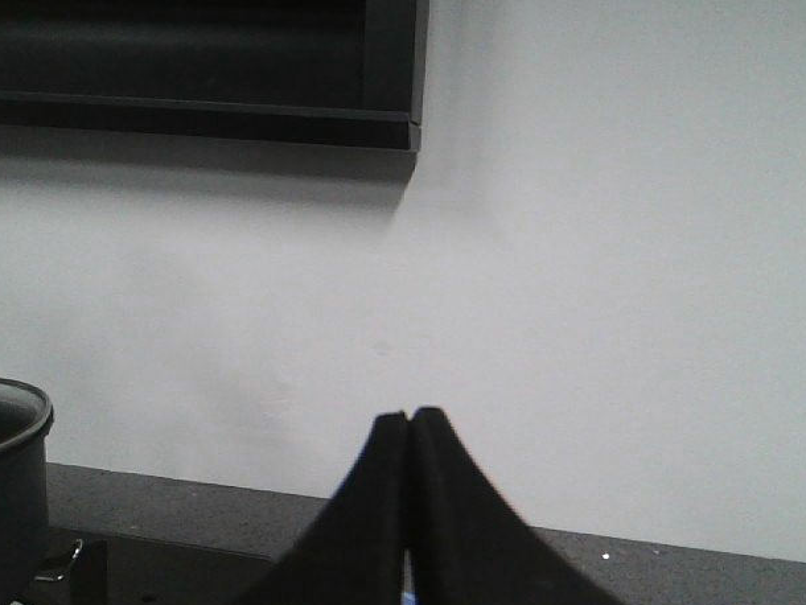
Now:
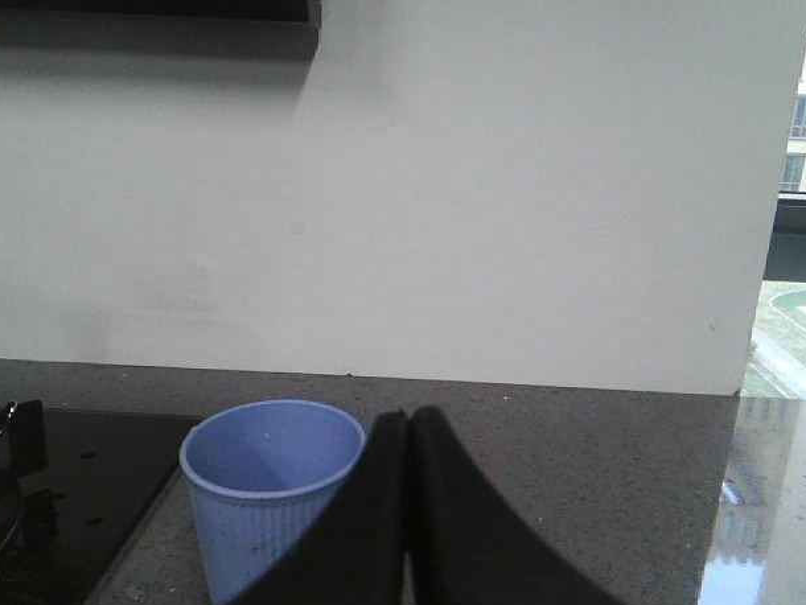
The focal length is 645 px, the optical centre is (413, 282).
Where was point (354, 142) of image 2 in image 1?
[447, 263]
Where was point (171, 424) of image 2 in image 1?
[237, 563]
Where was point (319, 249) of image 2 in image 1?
[403, 372]
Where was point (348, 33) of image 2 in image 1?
[446, 156]
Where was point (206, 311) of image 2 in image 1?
[283, 431]
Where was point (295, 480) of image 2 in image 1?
out of view
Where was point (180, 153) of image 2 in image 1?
[270, 270]
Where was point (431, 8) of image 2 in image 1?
[534, 133]
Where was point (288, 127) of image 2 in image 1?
[380, 247]
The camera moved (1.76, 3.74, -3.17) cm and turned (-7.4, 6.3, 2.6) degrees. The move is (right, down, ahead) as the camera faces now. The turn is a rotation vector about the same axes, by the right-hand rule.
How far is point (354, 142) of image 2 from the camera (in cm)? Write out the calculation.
Same point in image 1: (447, 263)
Lens distortion: small
With the camera's turn undone = (447, 263) rotated by (7.4, -6.3, -2.6) degrees = (373, 179)
Disparity in y = 179 − 142 = 37 px
Pixels from centre = 179 − 282 = -103 px
Depth = (focal length × move down − pixels from centre × move ahead) ÷ disparity = (645 × 3.74 − (-103) × (-3.17)) ÷ 37 = (2412.3 − 326.51) ÷ 37 = 2085.79 ÷ 37 = 56.4 cm
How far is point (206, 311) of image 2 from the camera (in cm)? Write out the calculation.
Same point in image 1: (283, 431)
Lens distortion: small
With the camera's turn undone = (283, 431) rotated by (7.4, -6.3, -2.6) degrees = (216, 356)
Disparity in y = 356 − 311 = 45 px
Pixels from centre = 356 − 282 = 74 px
Depth = (focal length × move down − pixels from centre × move ahead) ÷ disparity = (645 × 3.74 − 74 × (-3.17)) ÷ 45 = (2412.3 − (-234.58)) ÷ 45 = 2646.88 ÷ 45 = 58.8 cm
